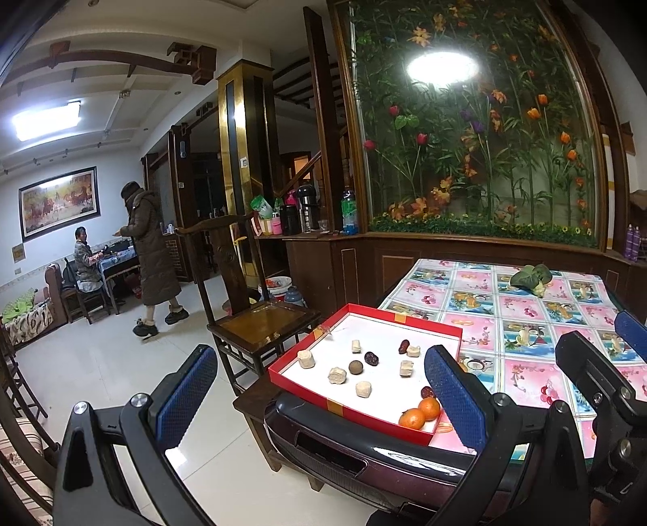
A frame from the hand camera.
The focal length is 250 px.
Input: Report the depth value at the spot at [210, 111]. Roughly is fine.
Output: The spot at [210, 111] lies at roughly 2.5 meters from the camera.
Input: Distance of the spot at [180, 278] from the lens? Roughly is fine.
Output: Along the camera's viewing axis, the spot at [180, 278] is 3.8 meters out.
Input: Taking 0.89 meters as the threshold, is the spot at [364, 88] beyond it from the camera? Reply YES or NO.
Output: YES
Input: From this vantage point, how far off is the spot at [133, 271]? Roughly is fine.
Output: From the lens, the spot at [133, 271] is about 3.2 meters away.
Input: Depth-wise, which is further back, the spot at [231, 267] or the spot at [167, 382]?
Output: Of the spot at [231, 267] and the spot at [167, 382], the one sitting further away is the spot at [231, 267].
